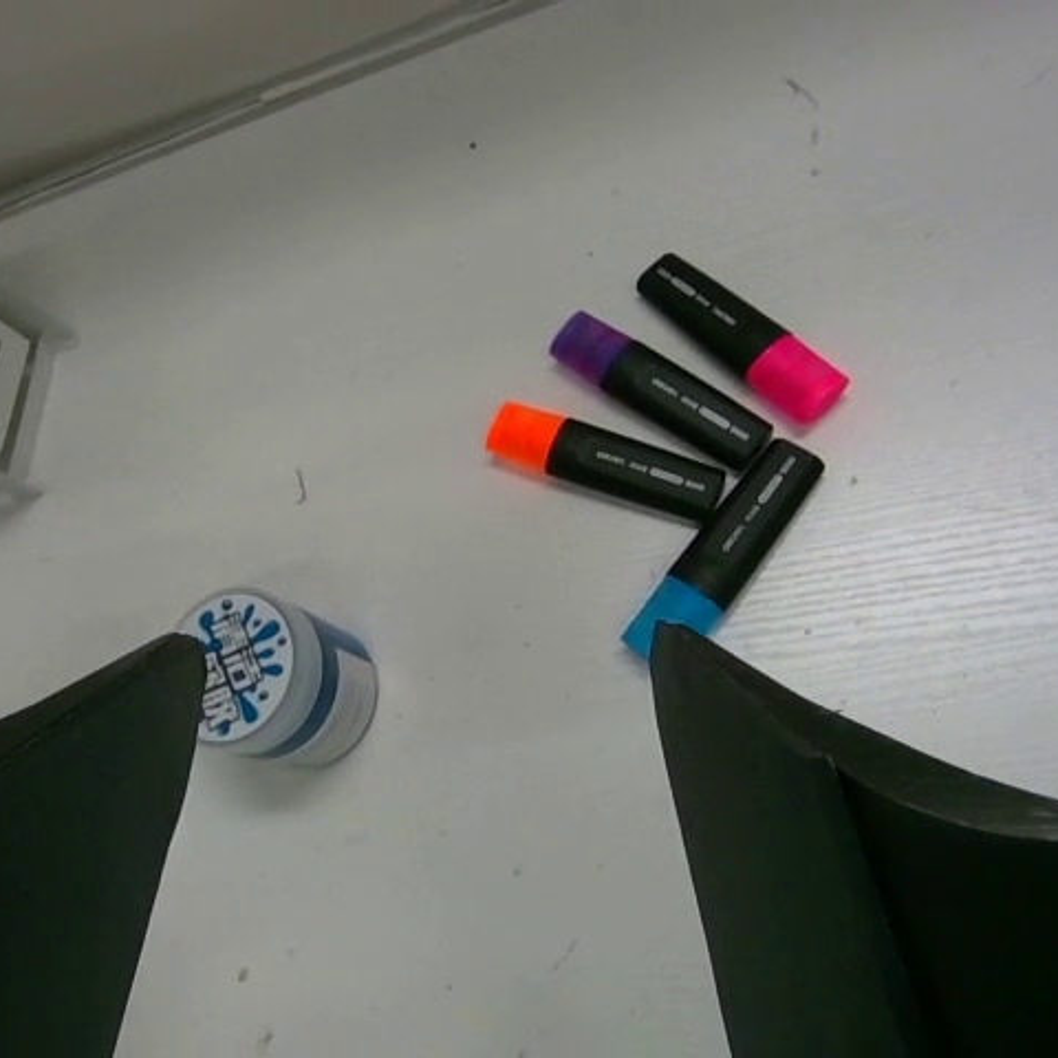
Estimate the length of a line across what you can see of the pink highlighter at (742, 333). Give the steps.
Physical size ≈ 2.6 cm
Edges: (721, 362), (760, 311)
Apparent size = √((760 − 721)² + (362 − 311)²) = 64 px
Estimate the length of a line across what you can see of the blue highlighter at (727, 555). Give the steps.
Physical size ≈ 2.6 cm
Edges: (698, 534), (753, 574)
Apparent size = √((753 − 698)² + (574 − 534)²) = 68 px
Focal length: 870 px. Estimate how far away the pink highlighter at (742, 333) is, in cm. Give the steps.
Depth = focal length × physical size ÷ apparent size = 870 × 2.6 ÷ 64 = 35.3 cm
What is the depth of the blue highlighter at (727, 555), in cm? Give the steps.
Depth = focal length × physical size ÷ apparent size = 870 × 2.6 ÷ 68 = 33.3 cm
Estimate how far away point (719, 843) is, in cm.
11.2
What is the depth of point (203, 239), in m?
0.528
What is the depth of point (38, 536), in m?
0.493
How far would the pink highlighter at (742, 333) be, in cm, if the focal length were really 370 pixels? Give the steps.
Depth = focal length × physical size ÷ apparent size = 370 × 2.6 ÷ 64 = 15.0 cm
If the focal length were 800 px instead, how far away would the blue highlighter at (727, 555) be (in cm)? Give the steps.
Depth = focal length × physical size ÷ apparent size = 800 × 2.6 ÷ 68 = 30.6 cm
